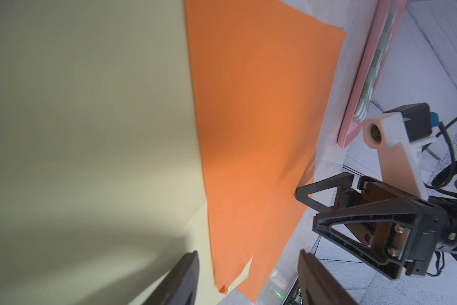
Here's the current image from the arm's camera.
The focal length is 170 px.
- Before approaching the orange paper located at (264, 52), how far must I move horizontally and vertically to be lined up in centimeters? Answer in a sentence.
- Translate 1.1 centimetres right and 9.4 centimetres up.
- how far forward along the gripper's pointing direction is the pink tray located at (348, 126) relative to the finger tips
Answer in centimeters. Tell me briefly.
- Something like 24.2 centimetres.
- The orange paper located at (264, 52): still ahead of the fingertips after they advance 2 centimetres in the direction they face? Return a boolean.
- True
- Which way to the pink tray located at (348, 126) from the tool tip, left or right? Tell me briefly.
- Confirmed: right.
